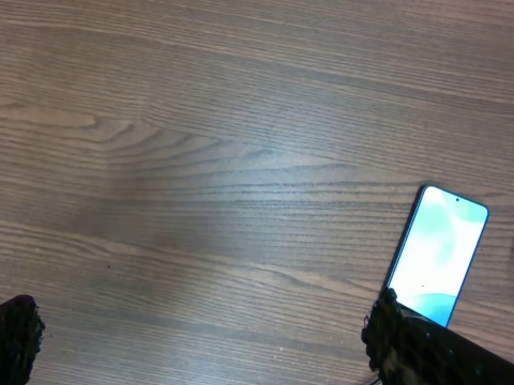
- the phone at x=446, y=226 left-right relation to gripper: right
- the phone at x=446, y=226 forward separation from the jaw tips along the approach axis: 24.0 centimeters
